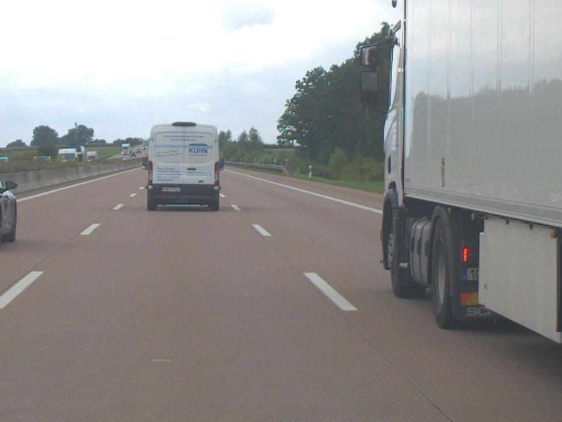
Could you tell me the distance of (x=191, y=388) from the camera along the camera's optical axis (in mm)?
12715

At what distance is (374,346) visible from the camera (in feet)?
51.2

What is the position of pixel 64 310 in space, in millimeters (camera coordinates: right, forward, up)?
(-2100, 18693, -960)

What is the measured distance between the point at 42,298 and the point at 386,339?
532 centimetres

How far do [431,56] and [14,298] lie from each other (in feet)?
16.4

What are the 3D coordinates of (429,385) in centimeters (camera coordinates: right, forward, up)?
(100, 1310, -117)

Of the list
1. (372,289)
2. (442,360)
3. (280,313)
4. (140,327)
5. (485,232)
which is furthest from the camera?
(372,289)

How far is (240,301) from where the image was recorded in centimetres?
1997

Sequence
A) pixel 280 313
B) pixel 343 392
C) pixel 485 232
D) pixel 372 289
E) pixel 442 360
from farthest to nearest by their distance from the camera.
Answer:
pixel 372 289 > pixel 280 313 > pixel 485 232 > pixel 442 360 > pixel 343 392

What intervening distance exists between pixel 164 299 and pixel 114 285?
221 cm

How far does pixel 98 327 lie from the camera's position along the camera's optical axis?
671 inches

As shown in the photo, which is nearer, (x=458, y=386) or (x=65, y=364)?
(x=458, y=386)

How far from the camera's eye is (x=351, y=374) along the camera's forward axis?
1360 centimetres

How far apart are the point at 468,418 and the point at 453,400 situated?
78 cm

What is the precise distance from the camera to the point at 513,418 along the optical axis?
11463 mm

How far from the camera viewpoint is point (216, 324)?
57.3ft

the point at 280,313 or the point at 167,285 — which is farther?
the point at 167,285

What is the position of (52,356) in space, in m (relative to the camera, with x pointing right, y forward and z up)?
(-1.74, 14.63, -1.10)

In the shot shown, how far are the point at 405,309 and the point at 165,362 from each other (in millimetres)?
5376

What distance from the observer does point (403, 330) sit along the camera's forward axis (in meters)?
17.1

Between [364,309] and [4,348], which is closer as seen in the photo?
[4,348]

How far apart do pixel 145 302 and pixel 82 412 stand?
8.24 m

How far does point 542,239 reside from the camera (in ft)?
43.4
